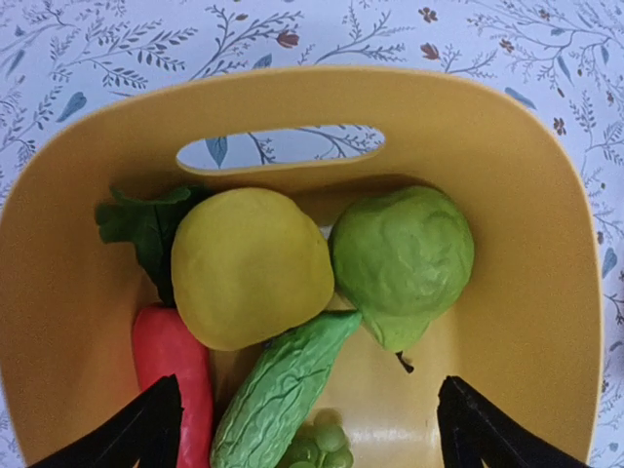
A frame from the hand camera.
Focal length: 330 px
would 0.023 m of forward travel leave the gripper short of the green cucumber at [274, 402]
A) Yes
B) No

A) Yes

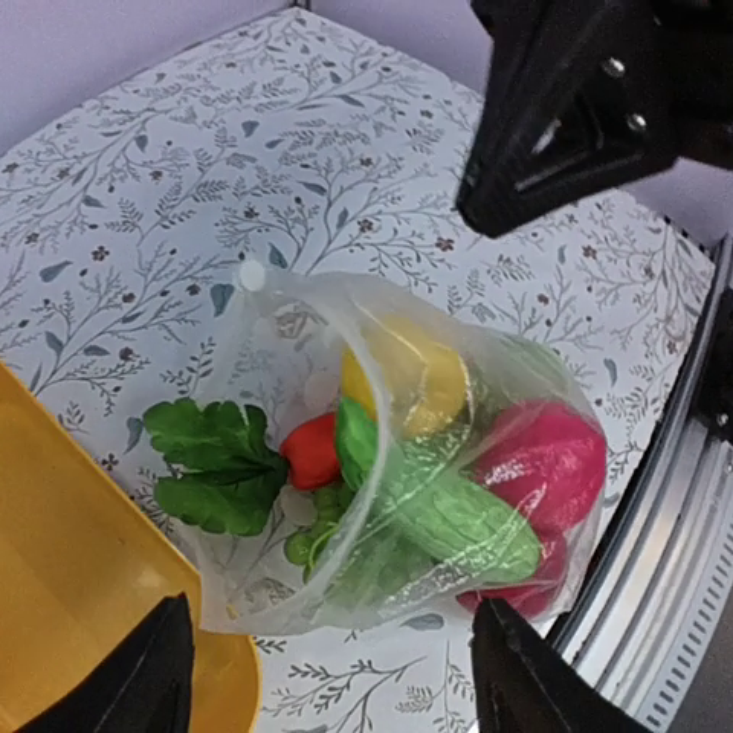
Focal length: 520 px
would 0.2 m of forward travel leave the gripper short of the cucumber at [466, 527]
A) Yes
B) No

B) No

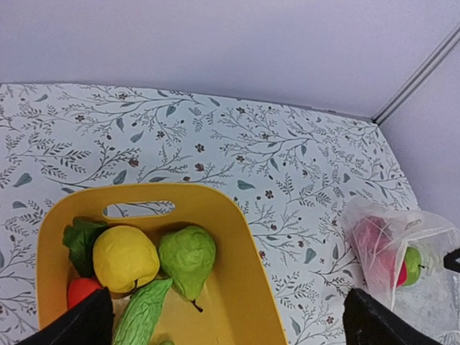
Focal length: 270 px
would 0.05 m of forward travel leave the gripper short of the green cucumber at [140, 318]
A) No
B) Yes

B) Yes

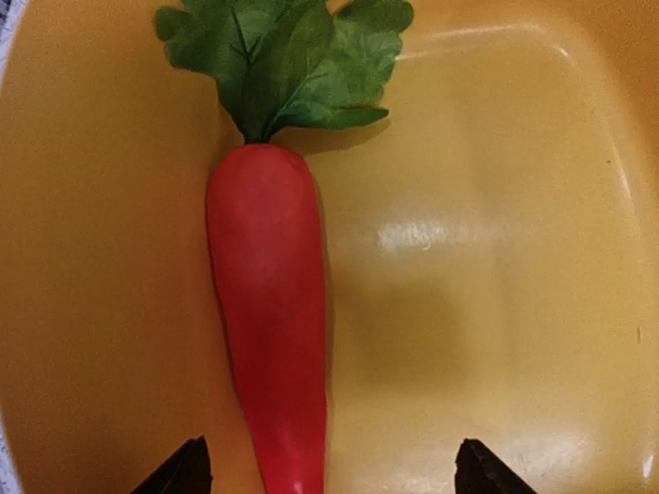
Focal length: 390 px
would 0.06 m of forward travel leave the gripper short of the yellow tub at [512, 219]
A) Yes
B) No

A) Yes

